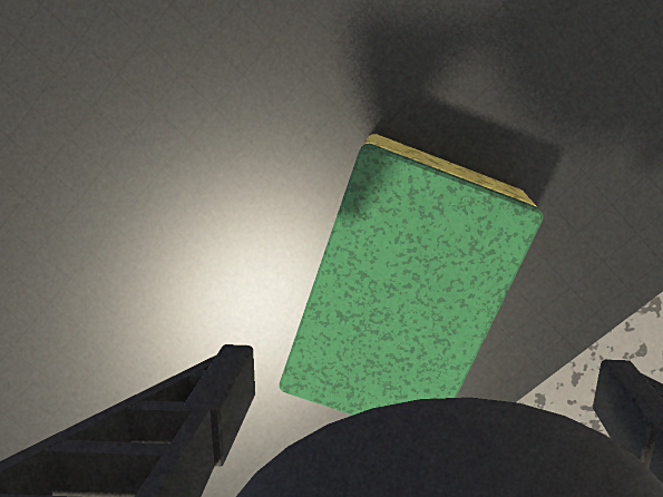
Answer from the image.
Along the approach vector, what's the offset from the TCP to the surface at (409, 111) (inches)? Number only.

3.5

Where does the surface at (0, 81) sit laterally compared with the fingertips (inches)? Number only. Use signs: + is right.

-6.0

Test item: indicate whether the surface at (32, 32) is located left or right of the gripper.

left

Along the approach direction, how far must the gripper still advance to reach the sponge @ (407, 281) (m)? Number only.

0.057

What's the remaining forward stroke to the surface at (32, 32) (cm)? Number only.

9.1

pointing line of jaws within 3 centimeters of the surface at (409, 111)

No

